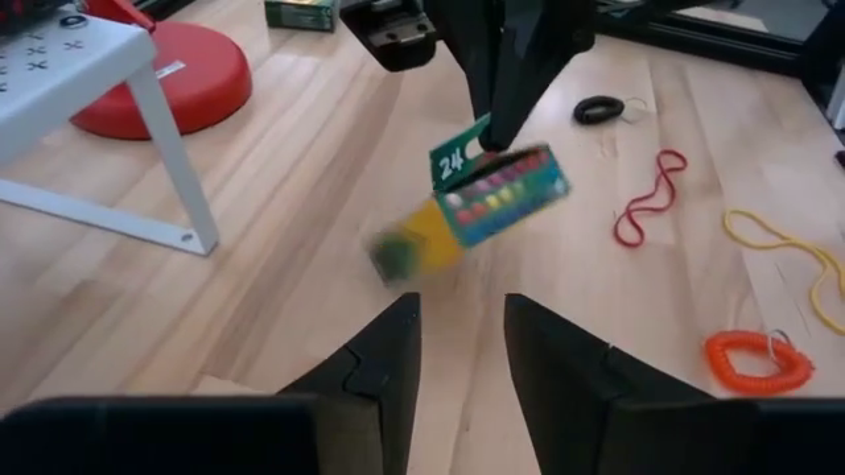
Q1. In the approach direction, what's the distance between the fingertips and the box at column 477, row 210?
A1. 7.7 centimetres.

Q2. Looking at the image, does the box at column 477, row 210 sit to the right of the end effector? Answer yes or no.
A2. Yes.

